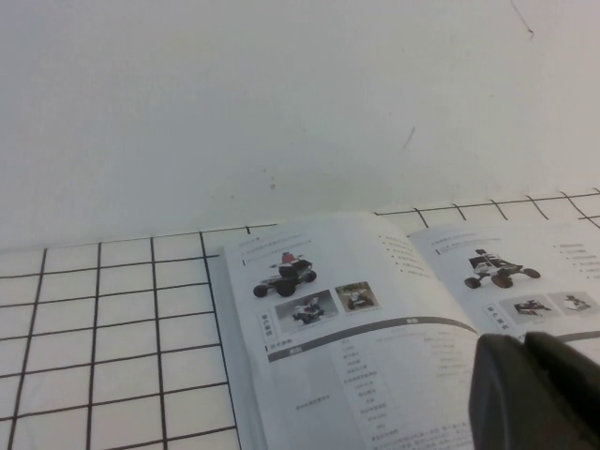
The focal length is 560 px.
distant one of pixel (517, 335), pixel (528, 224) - Pixel (528, 224)
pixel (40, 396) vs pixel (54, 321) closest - Pixel (40, 396)
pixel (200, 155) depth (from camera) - 22 in
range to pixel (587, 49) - 24 in
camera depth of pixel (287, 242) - 22 in
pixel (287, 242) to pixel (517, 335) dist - 9 in
